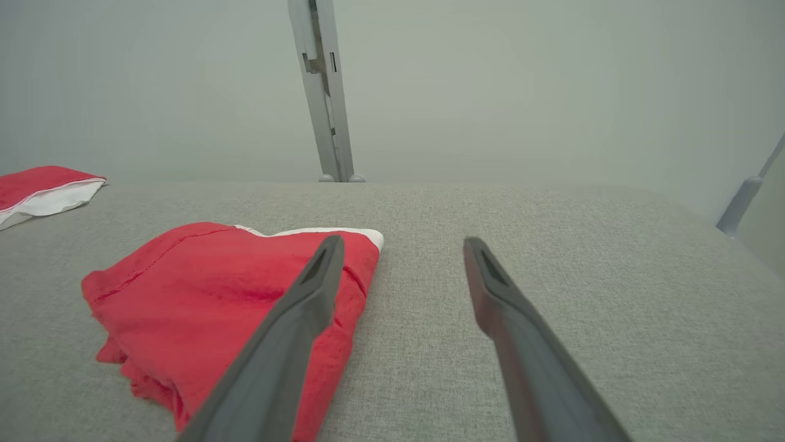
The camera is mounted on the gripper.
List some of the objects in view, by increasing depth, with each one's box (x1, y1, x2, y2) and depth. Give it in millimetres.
red cloth: [82, 223, 379, 441]; 172 mm
grey metal post: [288, 0, 364, 182]; 569 mm

